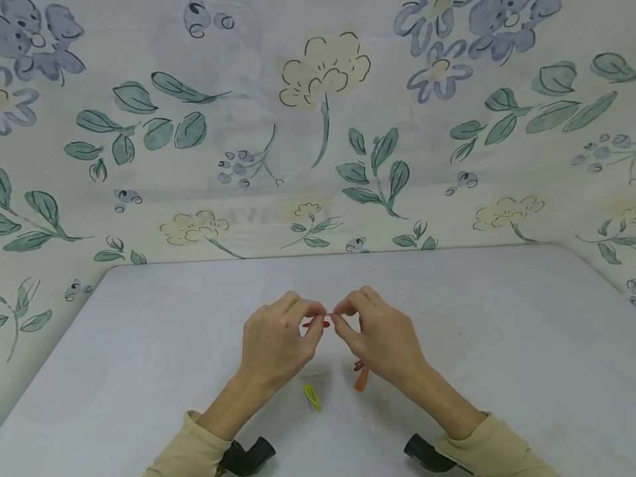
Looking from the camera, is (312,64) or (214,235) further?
(214,235)

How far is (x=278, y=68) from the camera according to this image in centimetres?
44.7

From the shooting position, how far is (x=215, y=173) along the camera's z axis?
21.55 inches

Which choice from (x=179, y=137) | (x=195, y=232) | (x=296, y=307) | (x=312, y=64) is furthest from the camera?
(x=195, y=232)

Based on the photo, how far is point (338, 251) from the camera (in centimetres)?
70.7

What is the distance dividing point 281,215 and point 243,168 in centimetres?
12.3

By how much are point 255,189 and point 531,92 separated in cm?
46.9

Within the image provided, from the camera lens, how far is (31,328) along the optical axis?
0.509m

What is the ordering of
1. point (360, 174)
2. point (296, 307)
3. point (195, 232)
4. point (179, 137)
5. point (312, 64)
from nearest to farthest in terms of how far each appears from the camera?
point (296, 307)
point (312, 64)
point (179, 137)
point (360, 174)
point (195, 232)

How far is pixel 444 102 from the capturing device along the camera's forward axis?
504 millimetres

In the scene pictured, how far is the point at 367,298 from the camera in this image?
0.397 m

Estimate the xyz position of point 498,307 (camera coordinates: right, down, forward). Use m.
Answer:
(0.323, 0.138, 0.589)

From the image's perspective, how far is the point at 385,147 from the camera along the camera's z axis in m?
0.543

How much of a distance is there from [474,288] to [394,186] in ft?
0.876

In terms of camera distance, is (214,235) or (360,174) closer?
(360,174)

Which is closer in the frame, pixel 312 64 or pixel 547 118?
pixel 312 64

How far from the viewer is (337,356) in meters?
0.505

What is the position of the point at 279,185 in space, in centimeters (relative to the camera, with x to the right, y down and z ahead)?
(-7.0, -10.6, 57.4)

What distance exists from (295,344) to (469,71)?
19.08 inches

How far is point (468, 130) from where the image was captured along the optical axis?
0.531m

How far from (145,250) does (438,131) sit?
610 mm

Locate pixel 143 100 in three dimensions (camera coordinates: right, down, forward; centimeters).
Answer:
(-25.5, -22.4, 45.8)

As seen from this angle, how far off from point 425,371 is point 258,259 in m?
0.453
